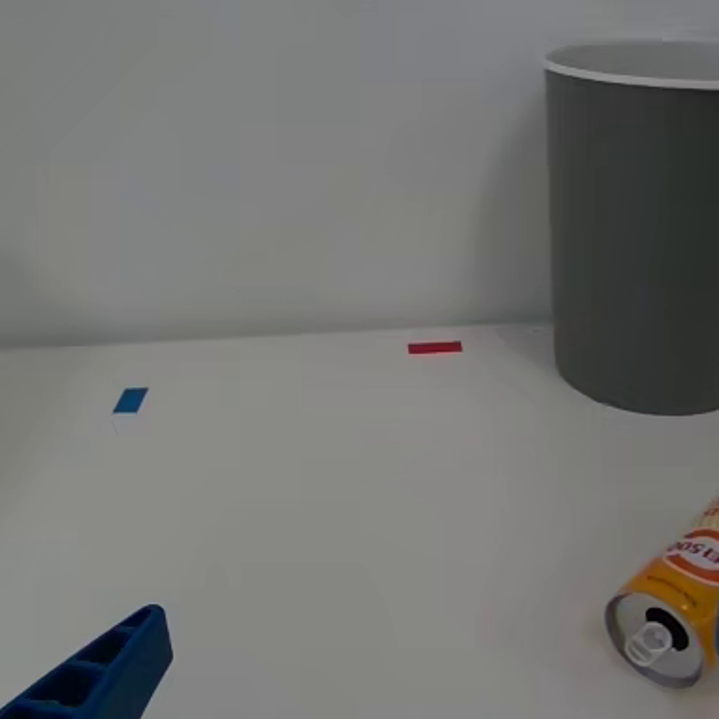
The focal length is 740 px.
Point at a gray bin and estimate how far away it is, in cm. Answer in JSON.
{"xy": [678, 207], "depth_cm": 44.5}
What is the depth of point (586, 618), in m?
0.375
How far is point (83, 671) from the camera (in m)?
0.119
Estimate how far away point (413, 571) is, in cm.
40.8
